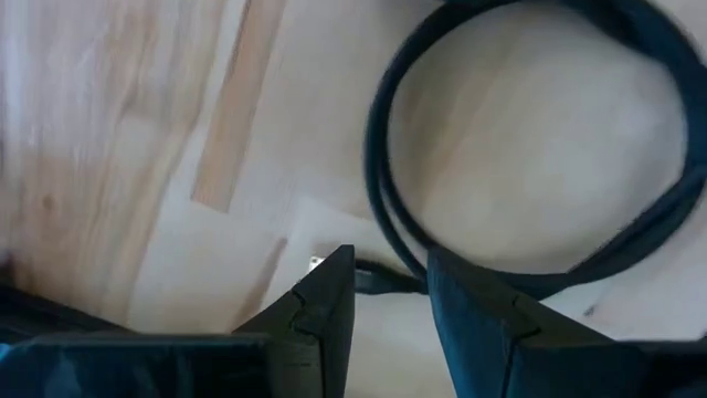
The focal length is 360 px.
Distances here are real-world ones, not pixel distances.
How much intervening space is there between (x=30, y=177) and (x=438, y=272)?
166mm

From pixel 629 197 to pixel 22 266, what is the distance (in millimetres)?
266

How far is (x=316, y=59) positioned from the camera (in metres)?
0.127

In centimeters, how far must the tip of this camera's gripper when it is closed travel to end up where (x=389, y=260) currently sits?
4.8

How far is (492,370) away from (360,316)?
0.108 metres

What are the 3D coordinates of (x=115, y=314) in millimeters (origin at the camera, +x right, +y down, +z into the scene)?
(-116, 54, 170)

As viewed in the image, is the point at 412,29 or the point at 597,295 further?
the point at 597,295

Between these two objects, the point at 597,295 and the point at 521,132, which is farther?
the point at 597,295

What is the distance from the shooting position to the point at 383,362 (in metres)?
0.179

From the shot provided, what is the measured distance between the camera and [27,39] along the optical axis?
126mm

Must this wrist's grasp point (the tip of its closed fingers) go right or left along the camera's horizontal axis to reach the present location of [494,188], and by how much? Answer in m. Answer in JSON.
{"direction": "right", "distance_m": 0.046}

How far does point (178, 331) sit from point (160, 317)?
0.011 metres

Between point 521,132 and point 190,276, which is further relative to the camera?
point 190,276

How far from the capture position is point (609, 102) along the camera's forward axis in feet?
0.430

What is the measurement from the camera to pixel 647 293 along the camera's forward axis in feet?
0.530

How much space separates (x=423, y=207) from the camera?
14.8 centimetres

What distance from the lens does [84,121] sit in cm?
13.6

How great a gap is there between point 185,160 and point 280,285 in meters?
0.067

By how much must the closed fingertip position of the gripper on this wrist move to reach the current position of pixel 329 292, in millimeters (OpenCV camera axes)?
(-15, -1, -37)

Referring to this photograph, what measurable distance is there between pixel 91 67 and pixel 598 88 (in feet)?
0.609

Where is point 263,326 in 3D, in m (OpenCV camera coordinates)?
(-0.015, 0.021, 0.060)

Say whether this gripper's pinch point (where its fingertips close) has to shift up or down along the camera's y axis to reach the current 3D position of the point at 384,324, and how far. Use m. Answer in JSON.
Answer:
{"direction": "down", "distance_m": 0.039}

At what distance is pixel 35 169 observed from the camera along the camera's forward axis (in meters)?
0.144

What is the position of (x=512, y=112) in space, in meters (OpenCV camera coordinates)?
(0.058, -0.034, 0.133)

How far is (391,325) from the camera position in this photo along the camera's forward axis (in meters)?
0.170
